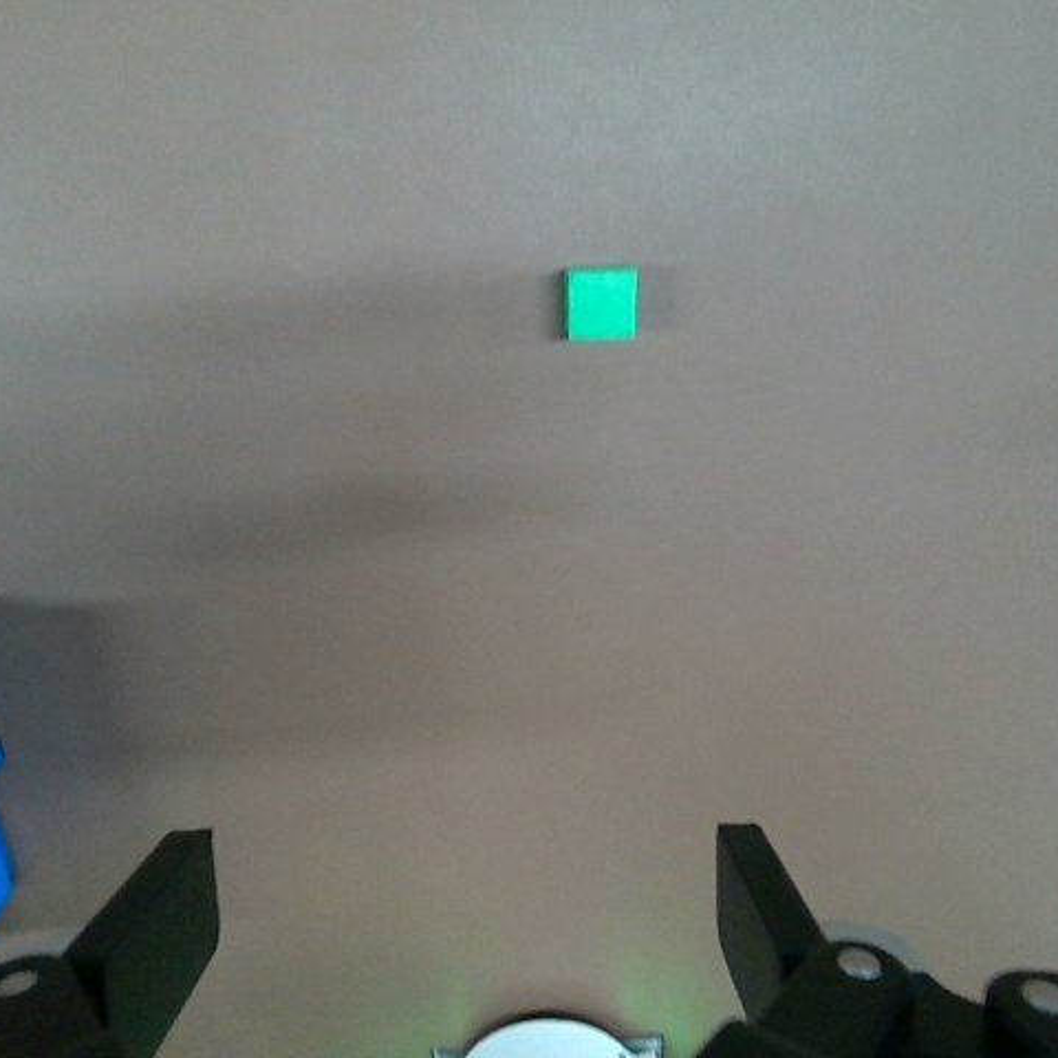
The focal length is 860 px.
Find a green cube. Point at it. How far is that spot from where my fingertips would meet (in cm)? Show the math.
Where the fingertips would meet: pixel (467, 843), depth ≈ 16.4 cm
Green cube: pixel (602, 296), depth ≈ 44.5 cm
Forward = object depth − fingertip depth = 44.5 − 16.4 = 28.1 cm
Right of the fingertips ≈ 5.2 cm
Down from the fingertips ≈ -18.3 cm
Straight-line distance = √(forward² + right² + down²) = √(28.1² + 5.2² + (-18.3)²) = 33.9 cm
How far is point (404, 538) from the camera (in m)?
0.52
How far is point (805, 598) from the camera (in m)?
0.54
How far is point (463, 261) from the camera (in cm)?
46.2
